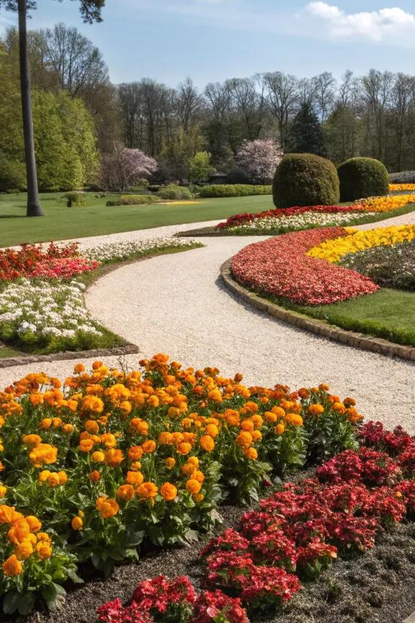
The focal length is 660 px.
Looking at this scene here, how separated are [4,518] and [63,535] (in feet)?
1.67

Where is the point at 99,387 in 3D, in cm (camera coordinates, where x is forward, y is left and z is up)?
(433, 69, -49)

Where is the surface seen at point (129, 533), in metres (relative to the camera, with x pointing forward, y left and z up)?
(3.08, 0.36, -1.02)

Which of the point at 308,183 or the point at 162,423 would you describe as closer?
the point at 162,423

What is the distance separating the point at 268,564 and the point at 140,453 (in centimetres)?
79

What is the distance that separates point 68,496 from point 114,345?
14.7ft

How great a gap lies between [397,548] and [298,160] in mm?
19056

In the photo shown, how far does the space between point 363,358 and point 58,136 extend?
35.5m

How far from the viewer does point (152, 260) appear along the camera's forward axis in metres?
14.3

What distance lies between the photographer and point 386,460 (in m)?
3.94

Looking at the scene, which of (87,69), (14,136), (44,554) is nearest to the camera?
(44,554)

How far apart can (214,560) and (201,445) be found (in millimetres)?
644

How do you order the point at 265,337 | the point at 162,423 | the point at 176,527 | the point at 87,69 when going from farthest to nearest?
the point at 87,69, the point at 265,337, the point at 162,423, the point at 176,527

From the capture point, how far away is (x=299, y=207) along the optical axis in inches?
784

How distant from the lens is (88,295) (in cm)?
1077

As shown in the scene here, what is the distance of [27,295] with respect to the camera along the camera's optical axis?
9.26 m

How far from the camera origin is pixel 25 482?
3.22m

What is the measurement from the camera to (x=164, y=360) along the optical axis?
4.60m

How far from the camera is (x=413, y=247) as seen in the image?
40.7 ft

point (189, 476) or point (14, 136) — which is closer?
point (189, 476)

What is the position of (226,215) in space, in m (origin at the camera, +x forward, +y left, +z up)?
(23.56, -0.70, 3.38)

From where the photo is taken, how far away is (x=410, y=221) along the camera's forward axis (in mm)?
18233

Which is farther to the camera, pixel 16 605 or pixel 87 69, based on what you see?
pixel 87 69
